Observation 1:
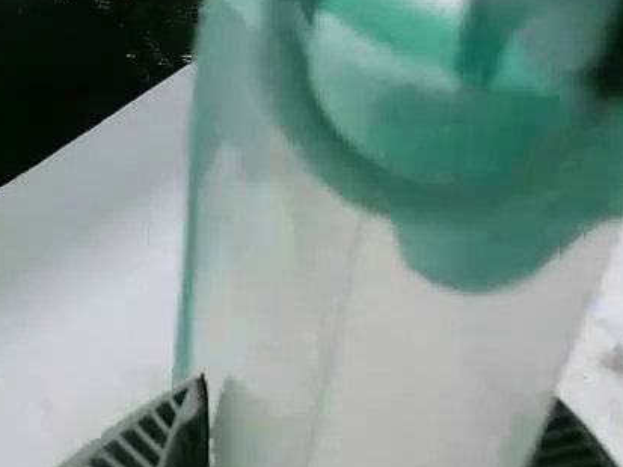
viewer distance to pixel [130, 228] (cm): 40
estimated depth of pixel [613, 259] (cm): 29
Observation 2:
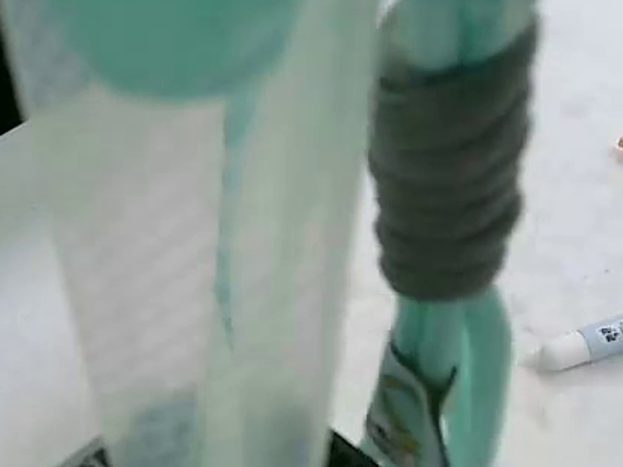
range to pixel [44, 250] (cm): 37
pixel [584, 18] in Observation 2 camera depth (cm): 38
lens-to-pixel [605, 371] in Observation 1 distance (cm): 26
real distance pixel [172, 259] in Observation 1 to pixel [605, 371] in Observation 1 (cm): 22
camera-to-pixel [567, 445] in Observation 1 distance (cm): 10
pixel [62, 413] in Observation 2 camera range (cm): 30
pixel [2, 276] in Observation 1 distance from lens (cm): 41
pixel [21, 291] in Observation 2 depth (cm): 35
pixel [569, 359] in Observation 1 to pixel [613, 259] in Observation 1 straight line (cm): 5
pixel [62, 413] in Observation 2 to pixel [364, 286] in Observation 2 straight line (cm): 15
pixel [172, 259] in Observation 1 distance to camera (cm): 37
